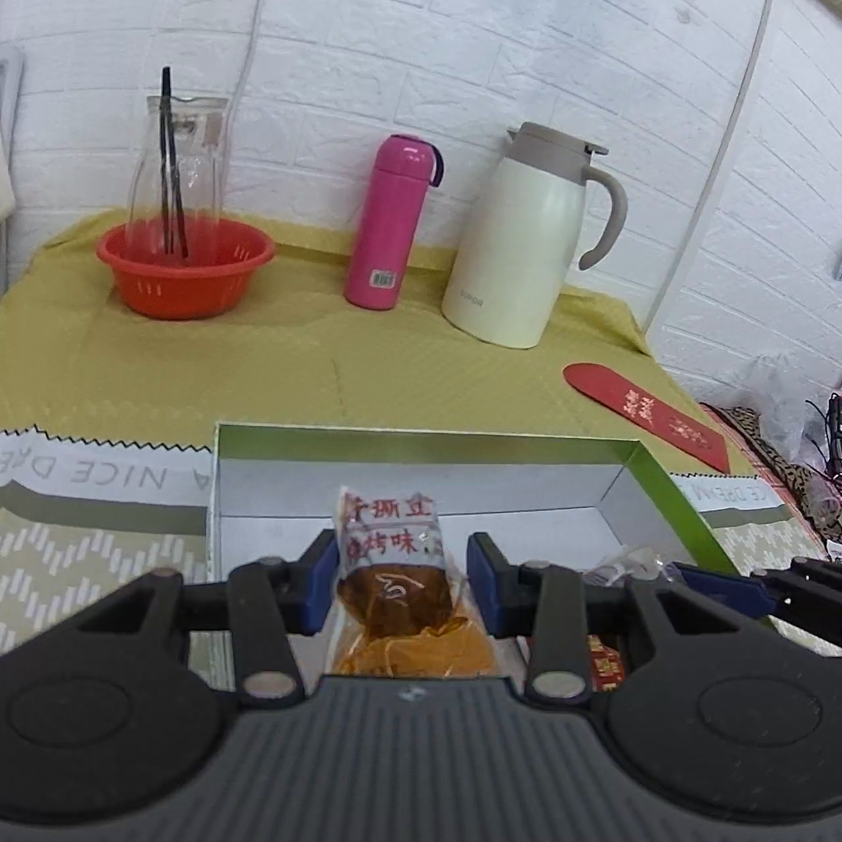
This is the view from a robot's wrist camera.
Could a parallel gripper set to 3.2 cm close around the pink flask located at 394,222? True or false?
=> false
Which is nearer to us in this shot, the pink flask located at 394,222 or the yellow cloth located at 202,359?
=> the yellow cloth
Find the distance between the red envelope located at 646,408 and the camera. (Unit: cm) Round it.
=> 53 cm
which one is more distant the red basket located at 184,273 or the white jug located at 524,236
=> the white jug
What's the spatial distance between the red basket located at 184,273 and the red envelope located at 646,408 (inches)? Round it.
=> 20 in
